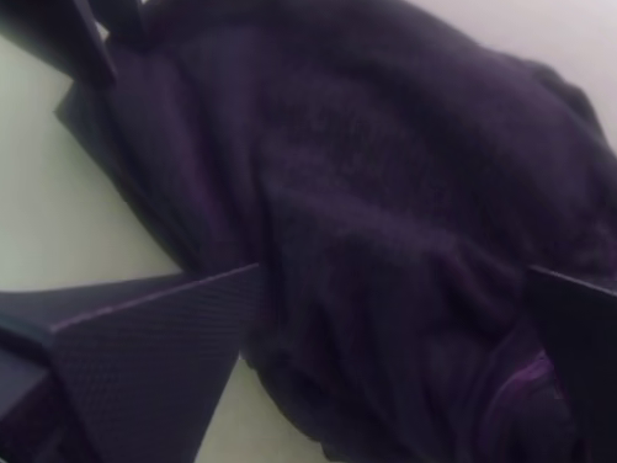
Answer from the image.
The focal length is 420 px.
Which is closest to the camera between the spot at (47, 270) and the spot at (358, 273)?
The spot at (358, 273).
What's the distance from my viewpoint to the spot at (565, 349)?
7.7 cm.
Check: the spot at (482, 112) nearer than 30 cm to camera?
Yes.
Could you check if the spot at (153, 209) is closer to the camera than 50 cm?
Yes.
Out of the spot at (322, 310) and the spot at (38, 193), which is closer in?
The spot at (322, 310).
